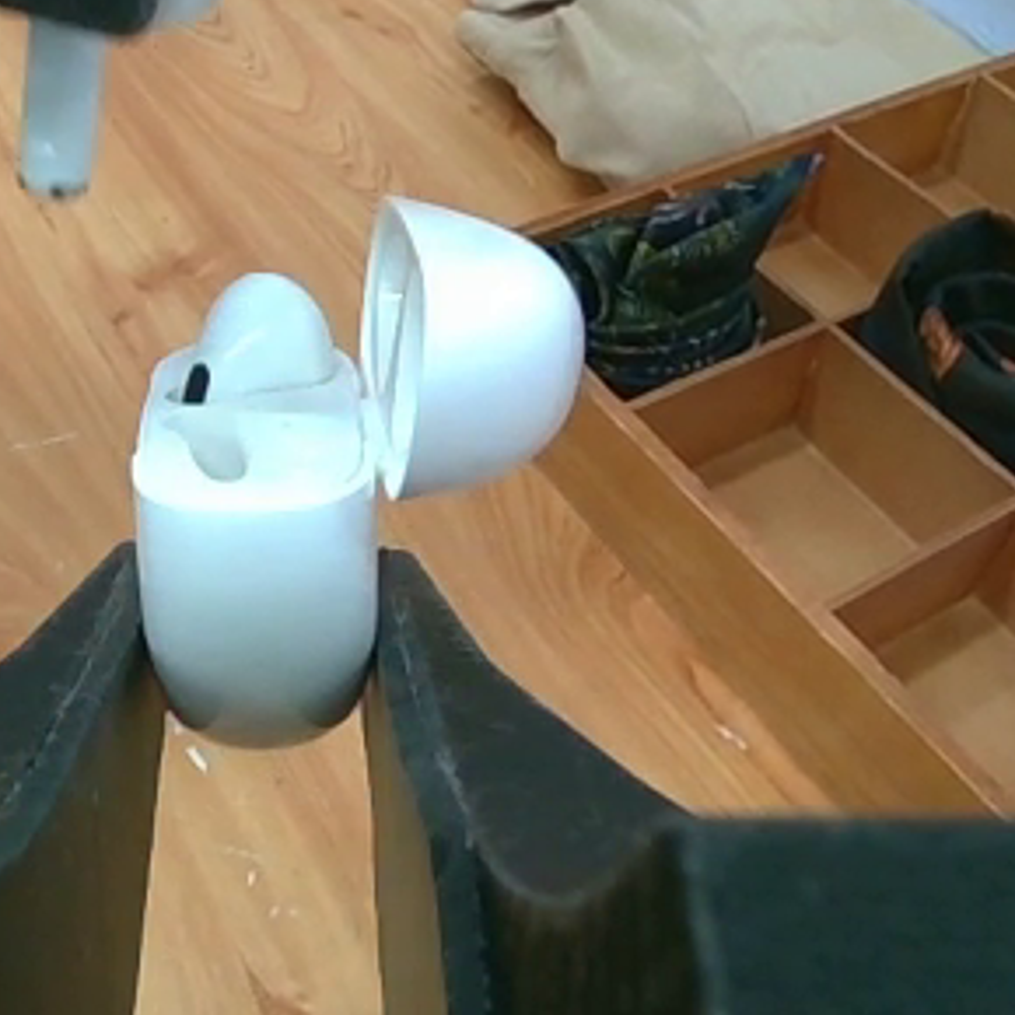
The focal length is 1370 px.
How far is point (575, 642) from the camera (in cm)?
40.9
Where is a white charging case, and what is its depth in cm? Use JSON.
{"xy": [260, 481], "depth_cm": 10.8}
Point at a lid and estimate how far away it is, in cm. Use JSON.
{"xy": [470, 323], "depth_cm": 10.8}
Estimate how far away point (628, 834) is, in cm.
7.5
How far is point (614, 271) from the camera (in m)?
0.430
